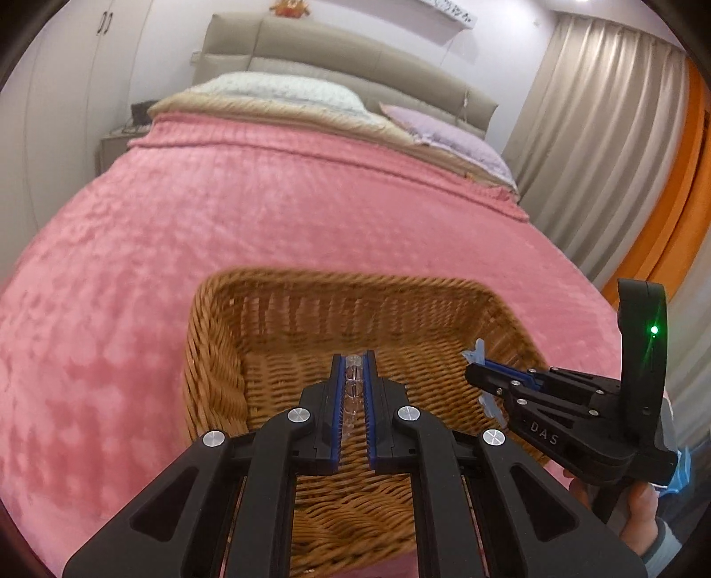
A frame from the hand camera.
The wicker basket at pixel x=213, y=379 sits 12.7 centimeters from the camera.
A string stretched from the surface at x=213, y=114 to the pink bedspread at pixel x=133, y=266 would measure 74.8 centimeters.
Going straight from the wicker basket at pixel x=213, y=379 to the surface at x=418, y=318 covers 18.7 centimeters.
